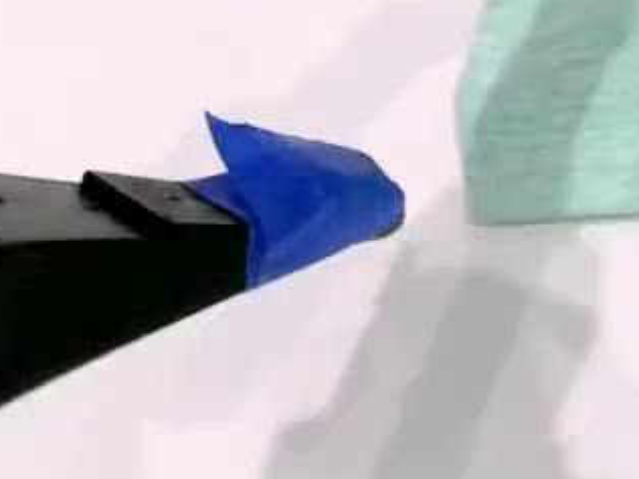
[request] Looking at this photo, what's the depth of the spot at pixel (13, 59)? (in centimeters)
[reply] 19.3cm.
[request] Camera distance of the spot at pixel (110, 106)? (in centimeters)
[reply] 16.4cm.
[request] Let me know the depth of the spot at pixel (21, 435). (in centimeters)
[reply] 18.3cm.
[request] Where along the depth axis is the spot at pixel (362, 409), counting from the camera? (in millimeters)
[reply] 116mm.
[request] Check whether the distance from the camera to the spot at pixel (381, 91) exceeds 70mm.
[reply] Yep.
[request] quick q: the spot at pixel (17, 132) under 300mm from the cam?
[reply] Yep.
